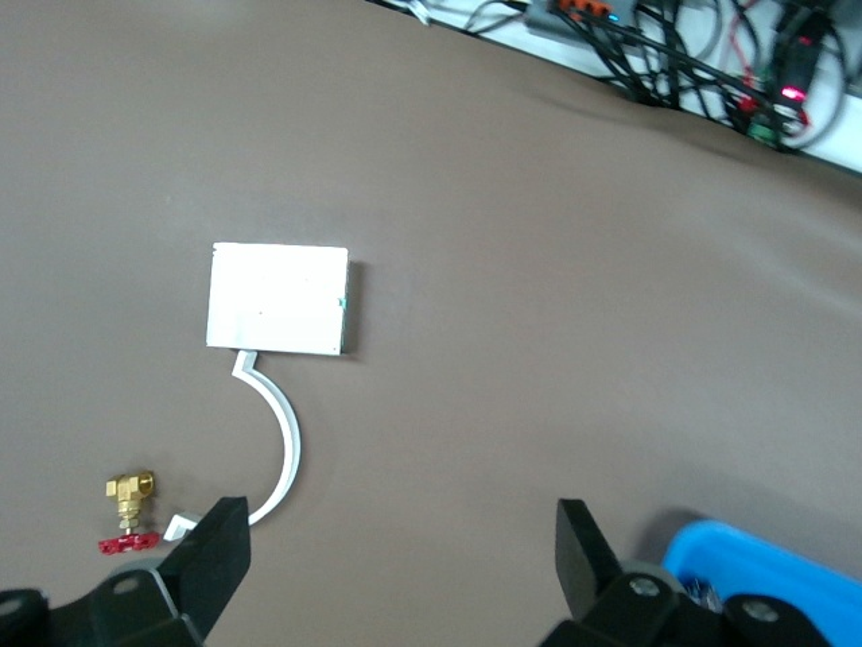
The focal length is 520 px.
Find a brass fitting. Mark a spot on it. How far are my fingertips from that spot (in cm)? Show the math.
Where the fingertips would meet: at (402, 526), depth ≈ 16.4 cm
Brass fitting: at (127, 491), depth ≈ 50.6 cm
Ahead = object depth - fingertip depth = 50.6 - 16.4 = 34.2 cm
Right of the fingertips ≈ -29.1 cm
Down from the fingertips ≈ 9.6 cm
Total distance = √(ahead² + right² + down²) = √(34.2² + (-29.1)² + 9.6²) = 45.9 cm
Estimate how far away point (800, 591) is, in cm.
46.5
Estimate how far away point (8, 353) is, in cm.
54.5
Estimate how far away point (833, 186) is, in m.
0.483
